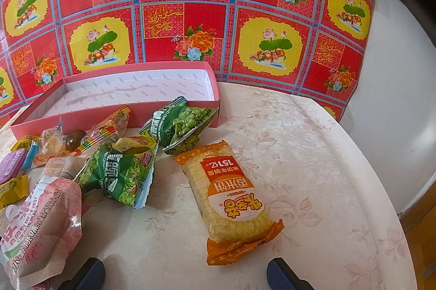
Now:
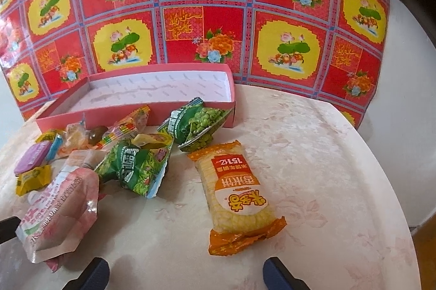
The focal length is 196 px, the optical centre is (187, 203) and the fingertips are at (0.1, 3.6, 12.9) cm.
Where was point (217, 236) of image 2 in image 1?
[215, 245]
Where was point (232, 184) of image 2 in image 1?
[225, 189]
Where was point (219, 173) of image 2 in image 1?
[210, 177]
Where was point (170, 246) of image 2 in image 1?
[163, 258]
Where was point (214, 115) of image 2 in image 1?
[200, 115]
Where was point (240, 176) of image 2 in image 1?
[233, 179]
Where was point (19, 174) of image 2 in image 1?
out of view
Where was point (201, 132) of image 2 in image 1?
[187, 133]
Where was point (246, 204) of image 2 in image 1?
[242, 210]
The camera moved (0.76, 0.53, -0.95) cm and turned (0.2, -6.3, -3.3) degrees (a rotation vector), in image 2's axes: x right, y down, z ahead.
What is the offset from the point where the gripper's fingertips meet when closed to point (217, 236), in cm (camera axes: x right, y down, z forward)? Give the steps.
In image 1: (215, 245)
Lens distortion: small
Without the rotation = (215, 245) rotated by (-0.2, 6.3, 3.3) degrees = (235, 249)
Disparity in x = 235 − 217 = 18 px
Pixels from centre = 235 − 187 = 48 px
Depth = (focal length × move right − pixels from centre × move ahead) / disparity = (196 × 0.76 − 48 × (-0.95)) / 18 = (148.96 − (-45.6)) / 18 = 194.56 / 18 = 10.8 cm
Right of the camera = (x − centre x) × depth / focal length = (217 − 187) × 10.8 / 196 = 1.7 cm
Down from the camera = (y − centre y) × depth / focal length = (236 − 203) × 10.8 / 196 = 1.8 cm
Offset = (right, down, depth) − fingertips = (1.7, 1.8, 10.8) − (0.1, 3.6, 12.9) = (1.6, -1.8, -2.1) cm
Between the fingers? no
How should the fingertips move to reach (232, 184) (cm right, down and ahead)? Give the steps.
In image 1: (225, 189)
Lens distortion: small
Without the rotation = (225, 189) rotated by (-0.2, 6.3, 3.3) degrees = (249, 192)
Disparity in x = 249 − 232 = 17 px
Pixels from centre = 249 − 187 = 62 px
Depth = (focal length × move right − pixels from centre × move ahead) / disparity = (196 × 0.76 − 62 × (-0.95)) / 17 = (148.96 − (-58.9)) / 17 = 207.86 / 17 = 12.2 cm
Right of the camera = (x − centre x) × depth / focal length = (232 − 187) × 12.2 / 196 = 2.8 cm
Down from the camera = (y − centre y) × depth / focal length = (184 − 203) × 12.2 / 196 = -1.2 cm
Offset = (right, down, depth) − fingertips = (2.8, -1.2, 12.2) − (0.1, 3.6, 12.9) = (2.7, -4.8, -0.7) cm
Between the fingers? no
